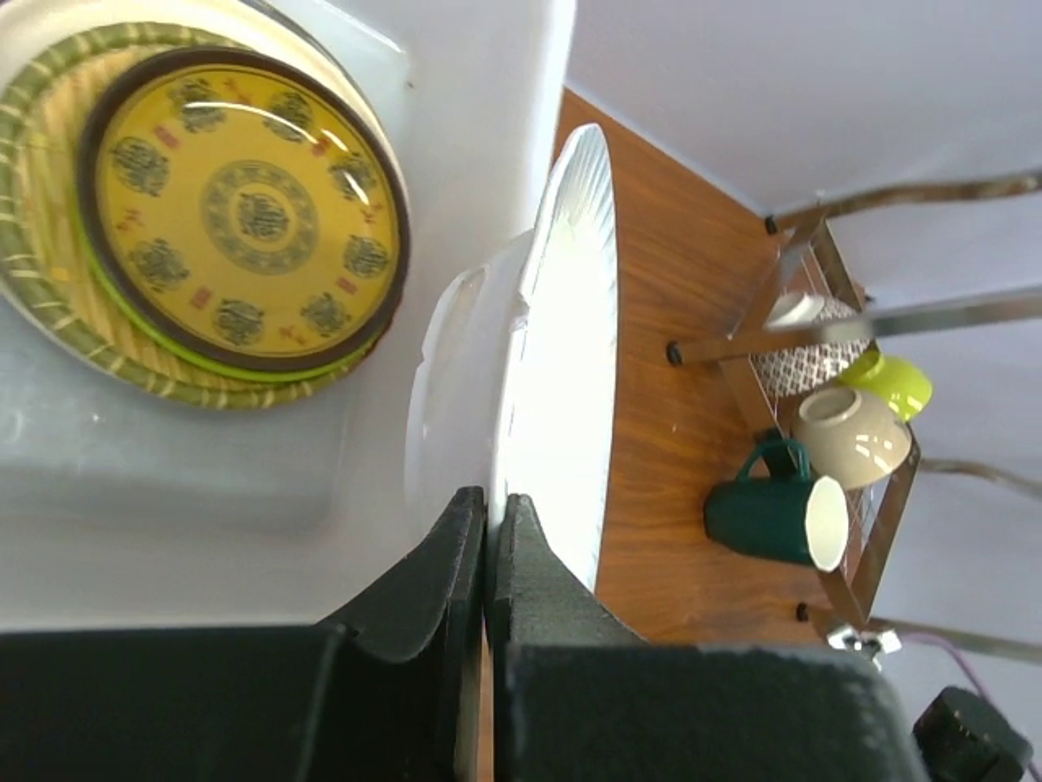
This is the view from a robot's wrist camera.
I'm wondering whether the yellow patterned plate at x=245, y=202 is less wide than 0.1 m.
No
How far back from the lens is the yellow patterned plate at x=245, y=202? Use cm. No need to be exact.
30
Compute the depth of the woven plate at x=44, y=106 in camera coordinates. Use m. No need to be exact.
0.25
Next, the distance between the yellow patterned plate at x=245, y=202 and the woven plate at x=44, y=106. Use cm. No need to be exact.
8
